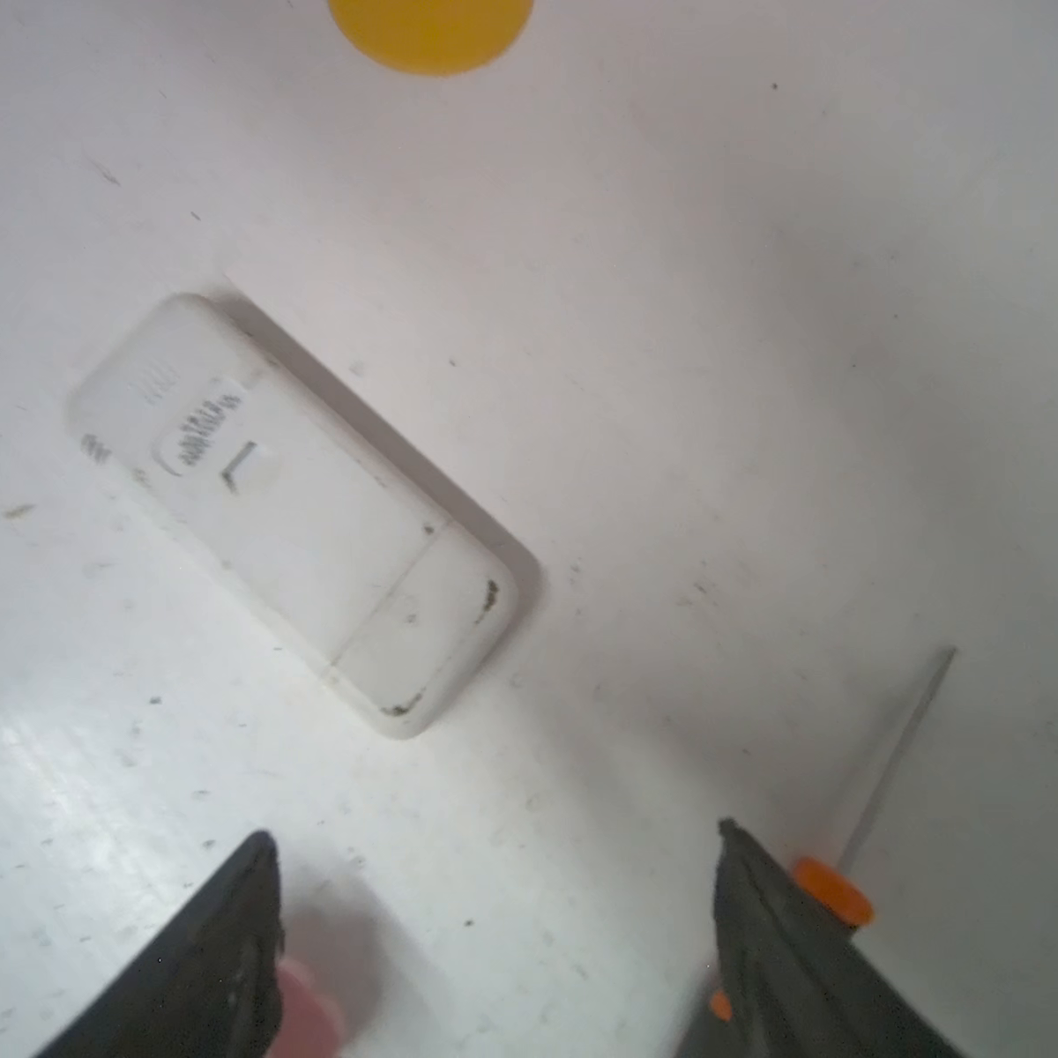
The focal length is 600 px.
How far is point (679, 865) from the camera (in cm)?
16.6
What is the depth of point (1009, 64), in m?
0.219
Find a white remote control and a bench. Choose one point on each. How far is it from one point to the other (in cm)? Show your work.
White remote control: at (300, 512), depth: about 16.4 cm
Bench: at (849, 320), depth: about 19.8 cm
Offset in the image plane: about 18.2 cm
Depth offset = 19.8 - 16.4 = 3.4 cm
Total distance = sqrt(offset in the image plane^2 + depth offset^2) = sqrt(18.2^2 + 3.4^2) = 18.5 cm
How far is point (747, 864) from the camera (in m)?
0.084
